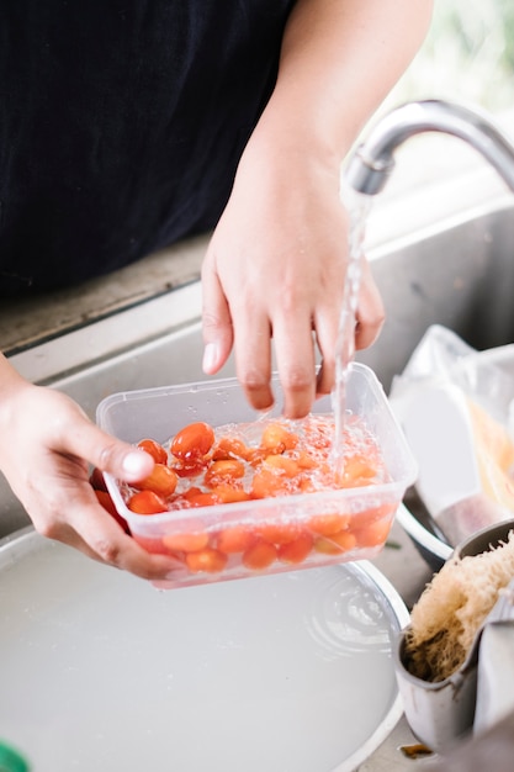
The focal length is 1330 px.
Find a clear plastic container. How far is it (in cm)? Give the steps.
Pixel: (276, 509)
Edge pixels: (99, 423), (402, 497)
Apparent size = √((402 - 99)² + (497 - 423)²) = 312 px
True size ≈ 16.5 cm
Depth = focal length · true size / apparent size = 1330 · 16.5 / 312 = 70.3 cm
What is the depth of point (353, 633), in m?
0.775
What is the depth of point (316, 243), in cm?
66.8
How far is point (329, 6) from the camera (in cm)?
79.7
